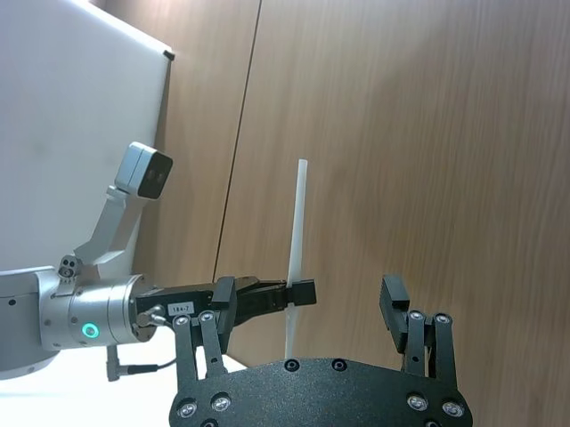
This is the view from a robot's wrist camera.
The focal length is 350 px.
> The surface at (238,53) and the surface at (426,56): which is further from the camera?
surface at (238,53)
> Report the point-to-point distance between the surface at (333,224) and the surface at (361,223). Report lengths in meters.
0.050
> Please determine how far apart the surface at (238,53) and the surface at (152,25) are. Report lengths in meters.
0.495
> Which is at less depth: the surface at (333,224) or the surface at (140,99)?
surface at (333,224)
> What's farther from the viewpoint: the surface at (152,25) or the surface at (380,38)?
surface at (152,25)
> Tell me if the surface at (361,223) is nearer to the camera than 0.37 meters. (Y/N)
N
